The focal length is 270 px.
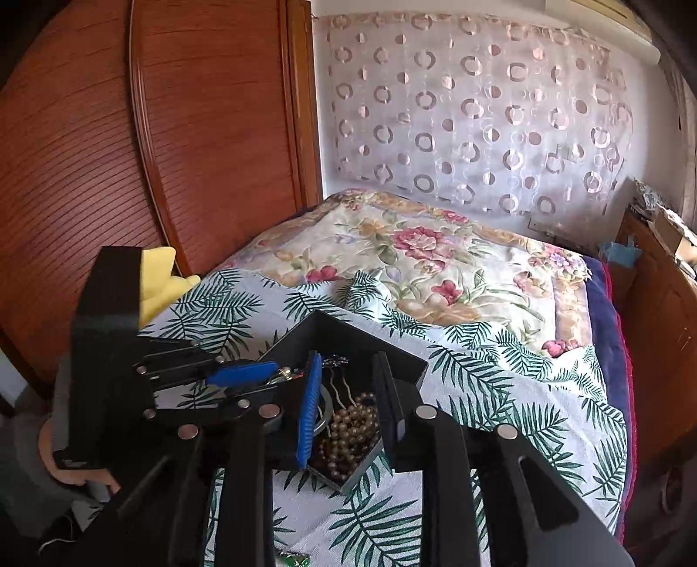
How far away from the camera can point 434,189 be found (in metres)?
1.834

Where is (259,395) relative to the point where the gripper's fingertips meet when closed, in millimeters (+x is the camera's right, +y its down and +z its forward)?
(-62, 33, 41)

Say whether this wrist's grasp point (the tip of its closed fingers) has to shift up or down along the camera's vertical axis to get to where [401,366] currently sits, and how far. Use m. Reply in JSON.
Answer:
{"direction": "down", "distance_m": 0.027}

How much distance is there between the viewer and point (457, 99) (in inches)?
52.28

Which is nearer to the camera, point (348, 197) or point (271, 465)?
point (271, 465)

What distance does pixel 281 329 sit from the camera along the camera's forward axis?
13.12 inches

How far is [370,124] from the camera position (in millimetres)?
1747

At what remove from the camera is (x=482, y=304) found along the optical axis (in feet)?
2.433

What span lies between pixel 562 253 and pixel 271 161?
1.403 meters

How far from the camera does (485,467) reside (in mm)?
61

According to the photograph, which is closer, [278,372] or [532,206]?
[278,372]

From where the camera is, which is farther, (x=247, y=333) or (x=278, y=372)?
(x=247, y=333)

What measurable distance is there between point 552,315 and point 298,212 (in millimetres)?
1209

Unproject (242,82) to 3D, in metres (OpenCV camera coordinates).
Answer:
(-0.408, -0.827, 0.744)

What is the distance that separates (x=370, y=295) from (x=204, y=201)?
0.693m

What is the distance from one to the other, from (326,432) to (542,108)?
1.992 meters

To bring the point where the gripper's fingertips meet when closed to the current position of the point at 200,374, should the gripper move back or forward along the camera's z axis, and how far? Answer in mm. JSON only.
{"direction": "forward", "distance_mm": 41}

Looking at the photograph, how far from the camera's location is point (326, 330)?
273 mm

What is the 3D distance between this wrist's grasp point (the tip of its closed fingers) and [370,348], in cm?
12.0

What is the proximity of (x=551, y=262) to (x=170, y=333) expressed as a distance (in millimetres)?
1286

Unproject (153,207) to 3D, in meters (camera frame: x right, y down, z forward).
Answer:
(-0.646, -0.289, 0.693)

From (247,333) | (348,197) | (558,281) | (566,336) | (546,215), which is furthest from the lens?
(546,215)

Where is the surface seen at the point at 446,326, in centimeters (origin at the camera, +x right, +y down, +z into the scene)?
(26.2, 8.4, 67.4)

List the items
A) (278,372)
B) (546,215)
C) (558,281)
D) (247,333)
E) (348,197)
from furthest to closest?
1. (546,215)
2. (348,197)
3. (558,281)
4. (247,333)
5. (278,372)

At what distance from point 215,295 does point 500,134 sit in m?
1.871

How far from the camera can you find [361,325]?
1.058ft

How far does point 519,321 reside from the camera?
677 millimetres
